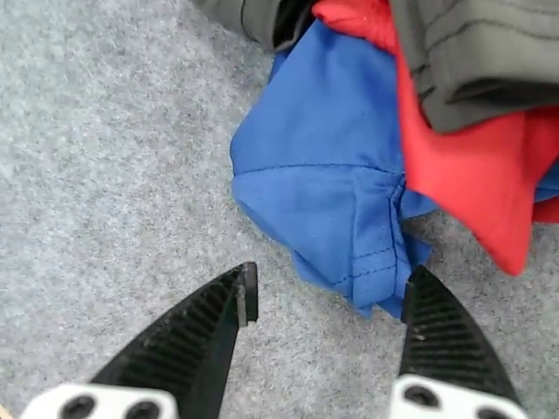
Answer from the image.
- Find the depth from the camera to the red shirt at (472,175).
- 10 cm
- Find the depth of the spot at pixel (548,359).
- 18 cm
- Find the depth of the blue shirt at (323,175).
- 14 cm
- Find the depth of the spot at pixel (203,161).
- 19 cm
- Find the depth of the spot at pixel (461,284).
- 18 cm
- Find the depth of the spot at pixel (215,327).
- 10 cm
